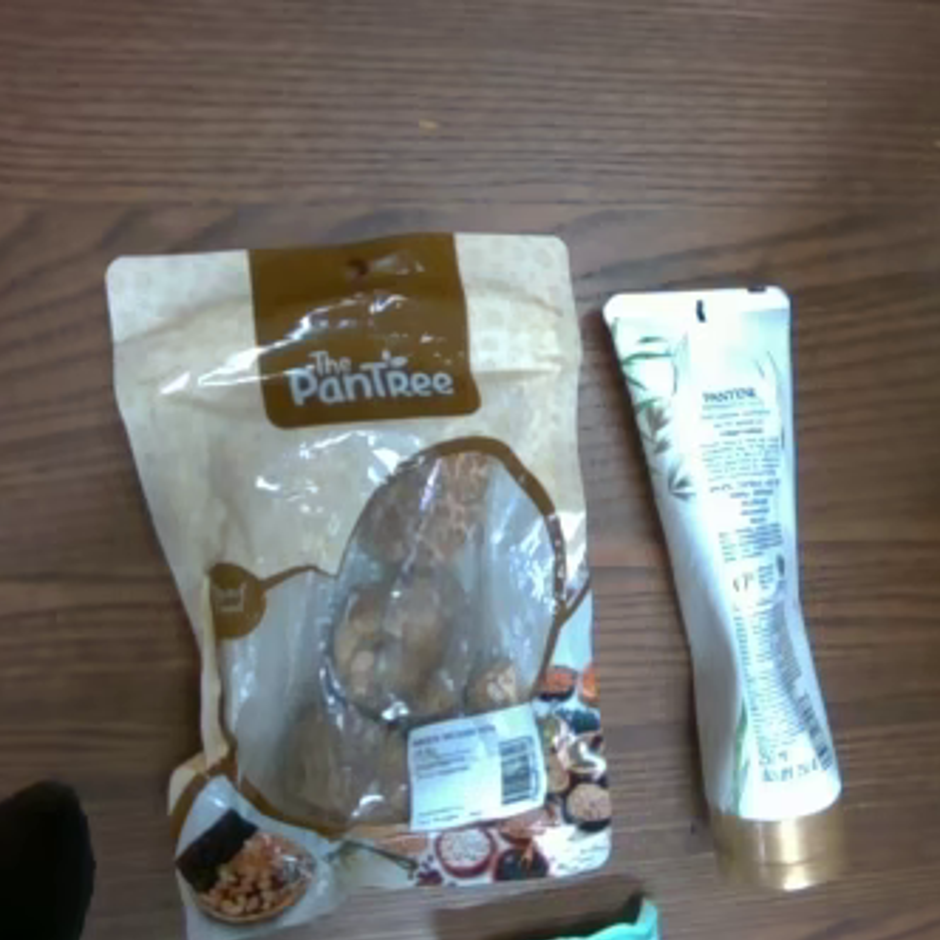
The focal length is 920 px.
Between the package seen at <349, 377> and the printed white label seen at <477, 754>, which is wider in real life?
the package

In the picture, would the gold cap seen at <777, 853> be moved right or left to get to the package?
left

To place the gold cap seen at <777, 853> at the printed white label, which direction across the image would it travel, left or right?
left

To place the package at the gold cap seen at <777, 853>, would a person move it down or up in the picture?
down

Down or up in the picture: which way must the package go to end up at the printed white label?
down

